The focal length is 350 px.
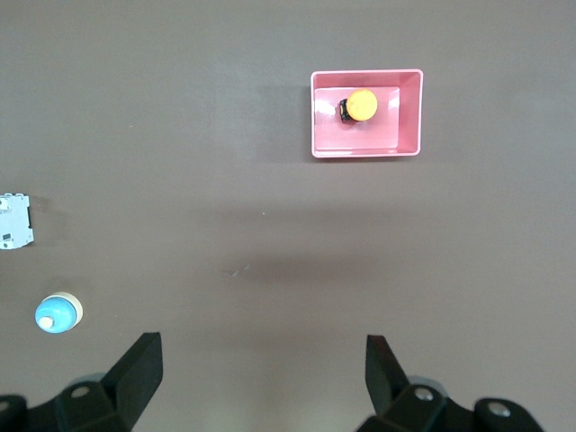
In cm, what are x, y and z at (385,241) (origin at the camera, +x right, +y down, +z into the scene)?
(15.2, 3.9, 55.4)

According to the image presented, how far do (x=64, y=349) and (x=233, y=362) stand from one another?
0.941 feet

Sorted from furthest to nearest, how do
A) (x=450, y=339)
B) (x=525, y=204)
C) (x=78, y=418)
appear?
1. (x=450, y=339)
2. (x=525, y=204)
3. (x=78, y=418)

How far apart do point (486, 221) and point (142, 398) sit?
0.561 metres

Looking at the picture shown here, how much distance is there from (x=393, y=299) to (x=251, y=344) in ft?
0.817

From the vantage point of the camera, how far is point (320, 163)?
0.530 metres

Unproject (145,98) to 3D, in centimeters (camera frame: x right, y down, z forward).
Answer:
(-21.3, -17.5, 50.8)

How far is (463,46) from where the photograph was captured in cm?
50.0

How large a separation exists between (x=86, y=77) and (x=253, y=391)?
0.565 meters

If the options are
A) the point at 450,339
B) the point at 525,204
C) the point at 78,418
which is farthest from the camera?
the point at 450,339

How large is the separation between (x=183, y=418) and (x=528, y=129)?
744 millimetres

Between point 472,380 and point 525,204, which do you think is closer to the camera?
point 525,204

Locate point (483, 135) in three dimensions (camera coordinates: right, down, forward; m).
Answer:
(0.293, -0.124, 0.524)

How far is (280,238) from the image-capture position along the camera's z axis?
1.808ft

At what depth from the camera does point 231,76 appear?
0.504 meters

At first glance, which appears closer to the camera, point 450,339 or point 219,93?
point 219,93

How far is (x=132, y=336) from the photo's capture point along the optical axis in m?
0.581

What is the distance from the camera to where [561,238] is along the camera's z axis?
55.6cm

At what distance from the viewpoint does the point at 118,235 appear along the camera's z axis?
0.547 m

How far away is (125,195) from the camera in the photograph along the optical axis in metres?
0.536

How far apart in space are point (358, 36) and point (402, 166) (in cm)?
20.0

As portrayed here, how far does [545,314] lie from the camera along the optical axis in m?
0.581

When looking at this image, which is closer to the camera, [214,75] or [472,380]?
[214,75]
